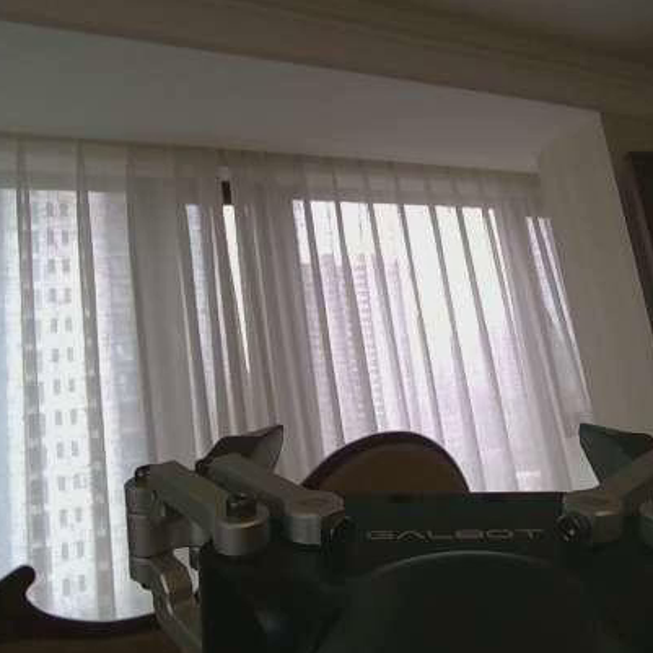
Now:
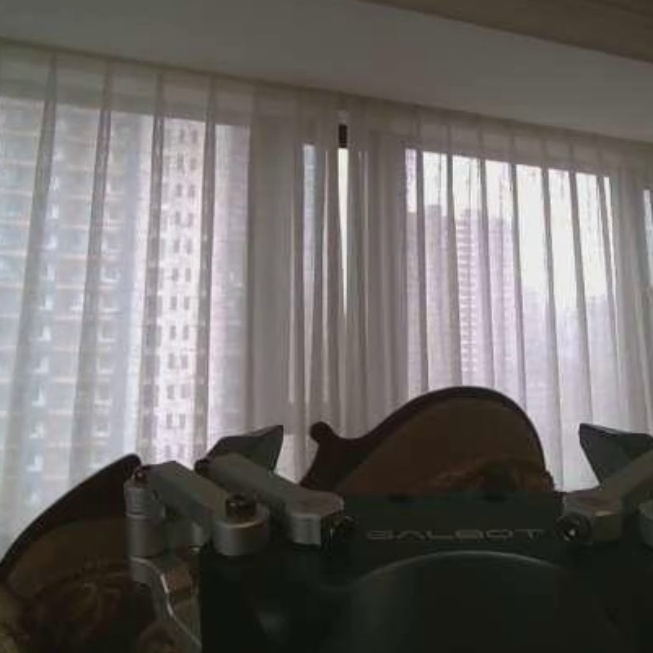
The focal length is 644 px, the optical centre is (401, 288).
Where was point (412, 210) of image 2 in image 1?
[306, 261]
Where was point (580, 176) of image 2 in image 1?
[466, 211]
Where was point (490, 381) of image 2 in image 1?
[406, 422]
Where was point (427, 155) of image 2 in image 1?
[315, 204]
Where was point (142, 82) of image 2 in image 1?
out of view
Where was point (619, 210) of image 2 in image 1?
[507, 239]
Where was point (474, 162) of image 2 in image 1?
[362, 206]
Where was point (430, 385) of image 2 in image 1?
[346, 435]
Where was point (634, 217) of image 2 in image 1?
[521, 244]
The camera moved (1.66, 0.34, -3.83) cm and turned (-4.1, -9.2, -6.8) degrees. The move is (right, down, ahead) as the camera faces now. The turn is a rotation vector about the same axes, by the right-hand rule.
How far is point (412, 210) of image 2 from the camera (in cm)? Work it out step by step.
In image 1: (306, 261)
Lens distortion: small
Corrected for the turn = (306, 261) rotated by (4.1, 9.2, 6.8) degrees = (416, 210)
Disparity in x = 416 - 412 = 4 px, too small to triangulate
Estimated depth: about 290.3 cm
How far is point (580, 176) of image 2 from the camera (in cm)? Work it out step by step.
In image 1: (466, 211)
Lens distortion: small
Corrected for the turn = (466, 211) rotated by (4.1, 9.2, 6.8) degrees = (586, 176)
Disparity in x = 586 - 580 = 6 px, too small to triangulate
Estimated depth: about 328.0 cm
